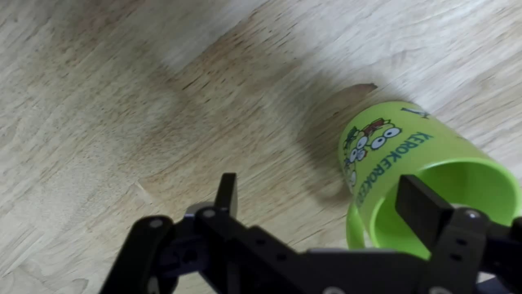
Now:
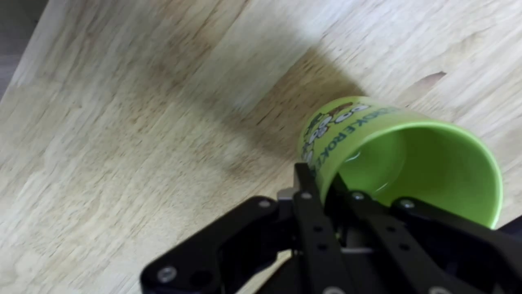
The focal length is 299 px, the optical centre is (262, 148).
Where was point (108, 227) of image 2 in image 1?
[19, 162]
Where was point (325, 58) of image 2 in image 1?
[255, 36]
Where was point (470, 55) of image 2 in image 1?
[401, 73]
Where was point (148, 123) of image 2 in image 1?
[76, 56]
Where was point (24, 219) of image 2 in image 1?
out of view
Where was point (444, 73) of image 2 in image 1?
[375, 86]
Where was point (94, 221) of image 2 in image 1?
[6, 152]
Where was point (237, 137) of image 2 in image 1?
[161, 98]
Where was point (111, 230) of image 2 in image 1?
[21, 167]
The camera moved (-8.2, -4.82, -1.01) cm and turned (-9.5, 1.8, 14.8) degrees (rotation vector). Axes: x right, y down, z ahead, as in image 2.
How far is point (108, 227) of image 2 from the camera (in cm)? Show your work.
Same point in image 1: (19, 162)
Lens distortion: small
With the camera's turn undone = (19, 162) rotated by (9.5, -1.8, -14.8) degrees = (12, 177)
Parallax in x = 12 - 108 = -96 px
Pixels from centre = 12 - 262 = -250 px
Depth = (focal length * move right - pixels from centre * move ahead) / parallax = (299 * (-8.2) - (-250) * (-1.01)) / (-96) = (-2451.8 - 252.5) / (-96) = -2704.3 / (-96) = 28.2 cm
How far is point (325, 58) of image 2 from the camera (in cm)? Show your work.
Same point in image 1: (255, 36)
Lens distortion: small
With the camera's turn undone = (255, 36) rotated by (9.5, -1.8, -14.8) degrees = (207, -17)
Parallax in x = 207 - 325 = -118 px
Pixels from centre = 207 - 262 = -55 px
Depth = (focal length * move right - pixels from centre * move ahead) / parallax = (299 * (-8.2) - (-55) * (-1.01)) / (-118) = (-2451.8 - 55.55) / (-118) = -2507.35 / (-118) = 21.2 cm
